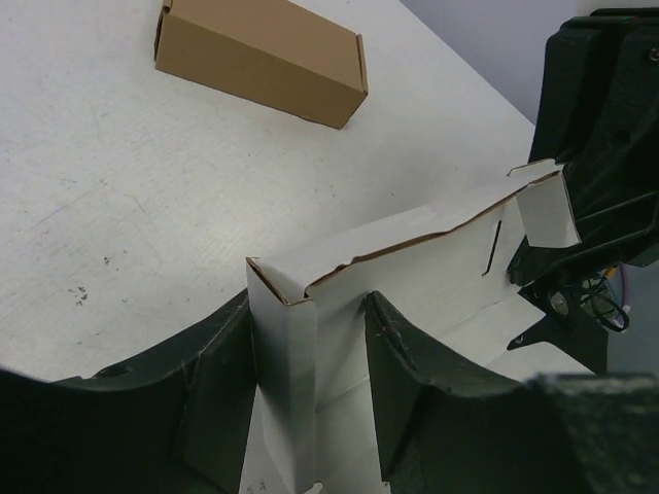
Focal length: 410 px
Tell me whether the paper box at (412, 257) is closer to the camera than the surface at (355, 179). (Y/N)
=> Y.
